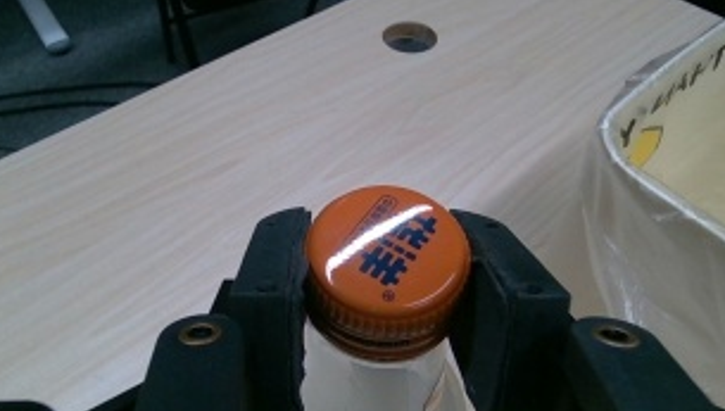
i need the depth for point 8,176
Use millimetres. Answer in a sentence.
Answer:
Measured from the camera, point 8,176 is 362 millimetres away.
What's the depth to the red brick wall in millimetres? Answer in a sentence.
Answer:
There isn't a red brick wall in this view.
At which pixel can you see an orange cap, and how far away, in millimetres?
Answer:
386,255, 89 millimetres
